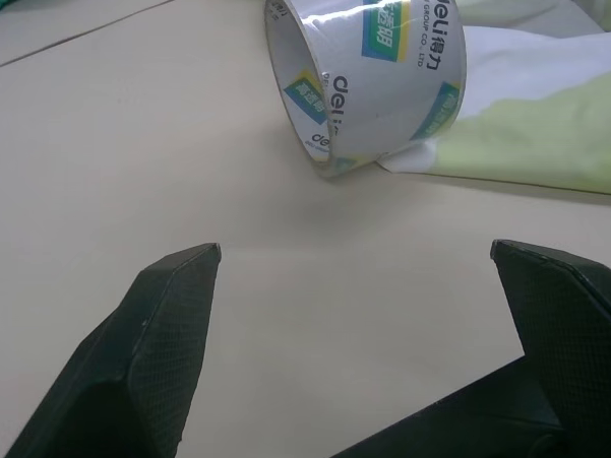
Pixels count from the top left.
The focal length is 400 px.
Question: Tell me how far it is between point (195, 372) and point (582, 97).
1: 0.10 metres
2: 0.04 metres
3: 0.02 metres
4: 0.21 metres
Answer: 4: 0.21 metres

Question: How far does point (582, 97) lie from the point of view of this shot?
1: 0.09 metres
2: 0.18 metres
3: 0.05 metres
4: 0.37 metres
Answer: 2: 0.18 metres

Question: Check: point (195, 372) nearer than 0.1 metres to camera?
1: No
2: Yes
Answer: 2: Yes

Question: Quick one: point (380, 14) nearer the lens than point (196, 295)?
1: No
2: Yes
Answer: 1: No

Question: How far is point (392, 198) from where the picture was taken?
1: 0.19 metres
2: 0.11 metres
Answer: 1: 0.19 metres

